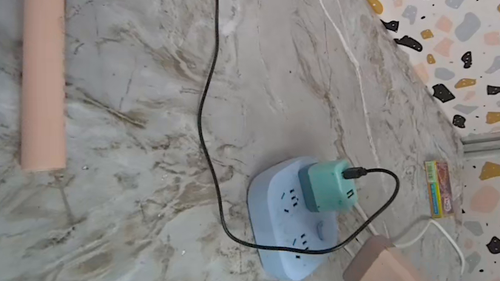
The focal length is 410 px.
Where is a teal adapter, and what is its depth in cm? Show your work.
Position in the image: (329, 190)
Edge pixels: (303, 190), (354, 183)
Span in the image = √((354 − 303)² + (190 − 183)²) = 51 px
True span ≈ 4.9 cm
Depth = focal length × true span ÷ span in the image = 410 × 4.9 ÷ 51 = 39.4 cm
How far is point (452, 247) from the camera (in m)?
0.73
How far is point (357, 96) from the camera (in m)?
0.57
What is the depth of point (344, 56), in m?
0.57
